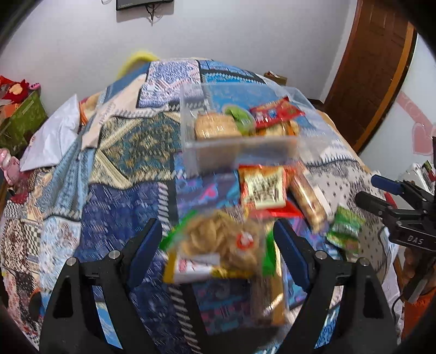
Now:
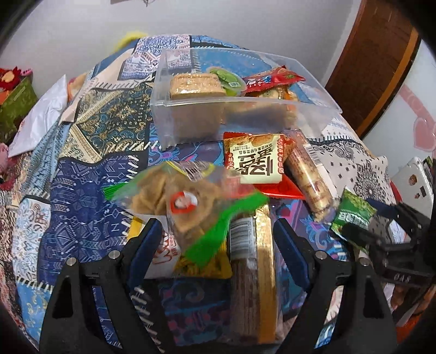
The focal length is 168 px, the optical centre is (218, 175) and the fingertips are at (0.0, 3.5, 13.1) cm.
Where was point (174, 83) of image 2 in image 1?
[198, 125]
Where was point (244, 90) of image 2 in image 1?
[254, 127]
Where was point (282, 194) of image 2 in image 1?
[286, 215]
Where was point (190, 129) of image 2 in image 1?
[211, 162]
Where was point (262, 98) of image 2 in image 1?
[269, 134]
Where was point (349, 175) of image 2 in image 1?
[342, 193]
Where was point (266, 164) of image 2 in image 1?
[273, 191]
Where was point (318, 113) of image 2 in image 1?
[317, 140]
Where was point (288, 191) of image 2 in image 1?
[291, 213]
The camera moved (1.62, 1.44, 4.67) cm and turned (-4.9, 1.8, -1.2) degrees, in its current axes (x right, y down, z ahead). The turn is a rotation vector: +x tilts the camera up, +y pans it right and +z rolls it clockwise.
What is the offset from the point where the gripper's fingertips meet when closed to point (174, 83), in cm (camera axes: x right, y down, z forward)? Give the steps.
Match in image 1: (198, 125)
Lens distortion: too large to triangulate
Estimated depth: about 14.6 cm
Right of the camera: about -4.4 cm
Down from the camera: about -9.3 cm
Offset = (right, down, depth) - fingertips = (-4.4, -9.3, 14.6) - (0.0, 3.5, 13.1) = (-4.4, -12.8, 1.5) cm
Between the fingers? no
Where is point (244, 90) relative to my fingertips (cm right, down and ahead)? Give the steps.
Match in image 1: (254, 127)
Lens distortion: too large to triangulate
Estimated depth: about 19.4 cm
Right of the camera: about 3.4 cm
Down from the camera: about -10.9 cm
Offset = (right, down, depth) - fingertips = (3.4, -10.9, 19.4) - (0.0, 3.5, 13.1) = (3.4, -14.4, 6.3) cm
Between the fingers? no
